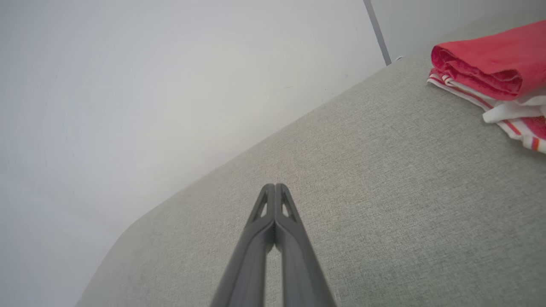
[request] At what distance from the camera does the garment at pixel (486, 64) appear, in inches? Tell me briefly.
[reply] The garment at pixel (486, 64) lies at roughly 7 inches from the camera.
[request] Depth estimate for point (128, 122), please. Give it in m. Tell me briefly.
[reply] The estimated depth of point (128, 122) from the camera is 0.62 metres.
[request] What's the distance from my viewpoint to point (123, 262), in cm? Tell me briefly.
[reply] The distance from the camera to point (123, 262) is 46 centimetres.
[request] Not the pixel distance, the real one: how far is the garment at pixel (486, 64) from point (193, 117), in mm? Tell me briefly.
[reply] The segment joining the garment at pixel (486, 64) and point (193, 117) has a length of 613 millimetres.
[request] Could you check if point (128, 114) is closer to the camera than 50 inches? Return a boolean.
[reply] true
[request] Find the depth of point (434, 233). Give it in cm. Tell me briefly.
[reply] The distance between the lens and point (434, 233) is 15 centimetres.
